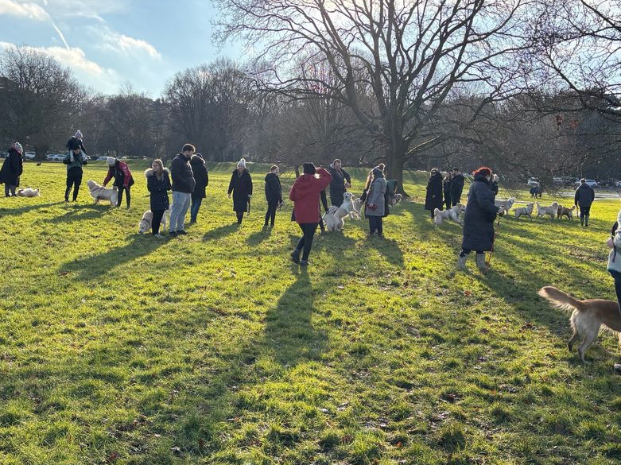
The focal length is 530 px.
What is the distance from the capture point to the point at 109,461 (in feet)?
12.8

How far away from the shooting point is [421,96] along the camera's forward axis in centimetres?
2637

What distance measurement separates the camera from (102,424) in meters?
4.40

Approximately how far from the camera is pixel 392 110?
87.4 ft

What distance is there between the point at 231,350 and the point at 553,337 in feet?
14.1

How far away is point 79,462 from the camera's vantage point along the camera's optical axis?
3.86 metres

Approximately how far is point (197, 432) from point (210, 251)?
24.8 ft

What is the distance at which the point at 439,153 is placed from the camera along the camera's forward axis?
31.9 metres

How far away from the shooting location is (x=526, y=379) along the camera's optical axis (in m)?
5.77

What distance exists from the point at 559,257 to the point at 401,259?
4.42 meters

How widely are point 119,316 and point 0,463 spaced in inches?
132

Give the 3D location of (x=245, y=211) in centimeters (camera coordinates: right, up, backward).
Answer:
(-206, 66, -1643)

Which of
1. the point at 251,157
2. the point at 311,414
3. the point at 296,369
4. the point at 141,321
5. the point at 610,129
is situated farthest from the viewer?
the point at 251,157

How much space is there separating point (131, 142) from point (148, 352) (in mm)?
75242

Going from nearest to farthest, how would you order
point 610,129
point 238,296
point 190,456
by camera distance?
1. point 190,456
2. point 238,296
3. point 610,129

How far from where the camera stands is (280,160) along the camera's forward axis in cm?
3454

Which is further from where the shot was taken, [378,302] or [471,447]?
[378,302]

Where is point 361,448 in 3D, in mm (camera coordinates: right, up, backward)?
(400, -1711, -4262)

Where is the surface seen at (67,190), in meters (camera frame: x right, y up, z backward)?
(-7.72, 1.35, -16.44)

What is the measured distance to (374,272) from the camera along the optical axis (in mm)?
10851

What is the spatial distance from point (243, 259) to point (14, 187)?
35.0 ft

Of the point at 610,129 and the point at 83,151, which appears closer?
the point at 610,129

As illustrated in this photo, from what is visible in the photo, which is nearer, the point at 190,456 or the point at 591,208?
the point at 190,456
